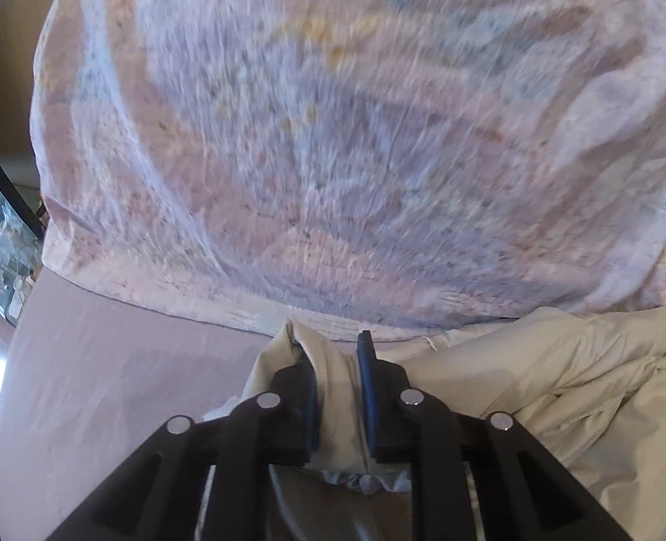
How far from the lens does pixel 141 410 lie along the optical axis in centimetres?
16.2

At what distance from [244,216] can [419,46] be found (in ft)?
0.394

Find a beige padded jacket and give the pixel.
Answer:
(556, 390)

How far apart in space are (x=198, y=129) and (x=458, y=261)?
0.496 ft

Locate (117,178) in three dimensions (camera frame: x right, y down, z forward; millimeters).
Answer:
(-145, -61, 152)

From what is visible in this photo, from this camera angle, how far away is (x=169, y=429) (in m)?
0.061

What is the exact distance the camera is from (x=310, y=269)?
169mm

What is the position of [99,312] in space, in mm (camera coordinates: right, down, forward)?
(-200, 35, 192)

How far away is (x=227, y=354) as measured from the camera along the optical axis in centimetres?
19.1

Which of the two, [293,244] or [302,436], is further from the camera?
[293,244]

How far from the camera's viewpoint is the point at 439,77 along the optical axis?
9.1cm

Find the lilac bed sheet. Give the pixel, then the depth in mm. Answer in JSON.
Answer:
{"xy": [123, 390], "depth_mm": 166}

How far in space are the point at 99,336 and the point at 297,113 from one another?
22.6cm

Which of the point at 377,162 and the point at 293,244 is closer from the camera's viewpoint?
the point at 377,162

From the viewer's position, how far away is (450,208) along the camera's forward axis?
12.5cm

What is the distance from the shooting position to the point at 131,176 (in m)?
0.148

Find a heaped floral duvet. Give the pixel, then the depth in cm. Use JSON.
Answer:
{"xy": [339, 126], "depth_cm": 11.0}

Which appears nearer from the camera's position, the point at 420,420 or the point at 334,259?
the point at 420,420

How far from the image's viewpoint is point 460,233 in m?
0.133

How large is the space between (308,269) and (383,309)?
5.4 cm
